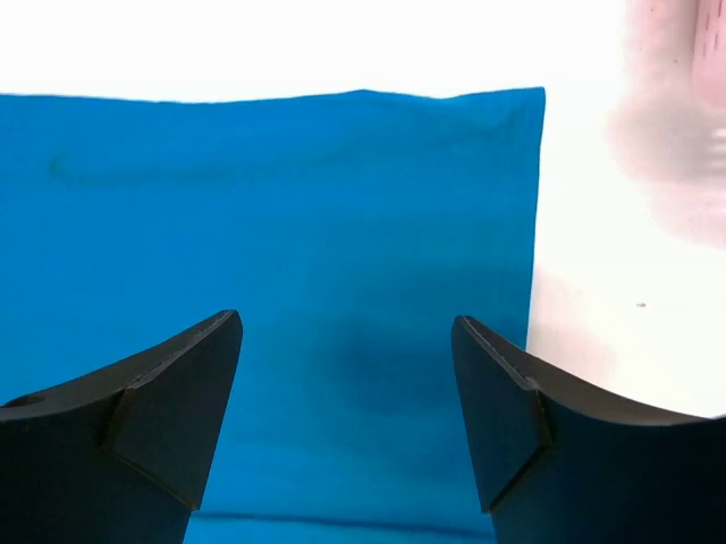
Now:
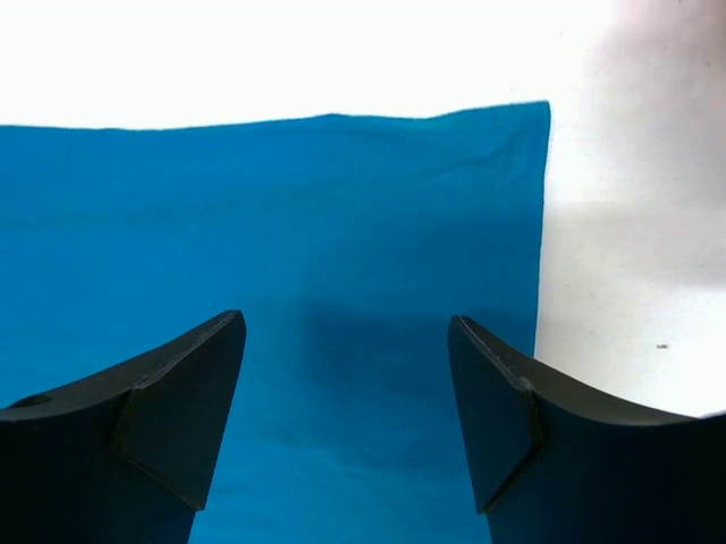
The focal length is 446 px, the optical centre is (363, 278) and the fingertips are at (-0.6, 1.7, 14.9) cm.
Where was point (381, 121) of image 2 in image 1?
[403, 98]
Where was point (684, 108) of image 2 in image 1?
[655, 98]
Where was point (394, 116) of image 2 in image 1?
[414, 94]
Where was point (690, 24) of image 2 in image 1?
[660, 28]
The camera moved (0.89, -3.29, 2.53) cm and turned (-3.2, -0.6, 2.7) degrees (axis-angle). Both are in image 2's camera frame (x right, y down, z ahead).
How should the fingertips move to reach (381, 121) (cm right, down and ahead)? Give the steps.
In image 1: (403, 98)
Lens distortion: small
With the camera's turn undone = (403, 98) rotated by (3.2, 0.6, -2.7) degrees = (399, 66)
Parallax in y = 66 − 121 = -55 px
Pixels from centre = 66 − 278 = -212 px
Depth = (focal length × move down − pixels from centre × move ahead) ÷ parallax = (446 × (-3.29) − (-212) × 2.53) ÷ (-55) = (-1467.34 − (-536.36)) ÷ (-55) = -930.98 ÷ (-55) = 16.9 cm
Right of the camera = (x − centre x) × depth ÷ focal length = (381 − 363) × 16.9 ÷ 446 = 0.7 cm
Down from the camera = (y − centre y) × depth ÷ focal length = (121 − 278) × 16.9 ÷ 446 = -5.9 cm
Offset = (right, down, depth) − fingertips = (0.7, -5.9, 16.9) − (-0.6, 1.7, 14.9) = (1.3, -7.6, 2.0) cm
Between the fingers? no
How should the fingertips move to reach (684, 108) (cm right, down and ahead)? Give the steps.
In image 1: (655, 98)
Lens distortion: small
With the camera's turn undone = (655, 98) rotated by (3.2, 0.6, -2.7) degrees = (660, 53)
Parallax in y = 53 − 108 = -55 px
Pixels from centre = 53 − 278 = -225 px
Depth = (focal length × move down − pixels from centre × move ahead) ÷ parallax = (446 × (-3.29) − (-225) × 2.53) ÷ (-55) = (-1467.34 − (-569.25)) ÷ (-55) = -898.09 ÷ (-55) = 16.3 cm
Right of the camera ≈ 11.9 cm
Down from the camera ≈ -6.4 cm
Offset = (right, down, depth) − fingertips = (11.9, -6.4, 16.3) − (-0.6, 1.7, 14.9) = (12.5, -8.1, 1.4) cm
Between the fingers? no
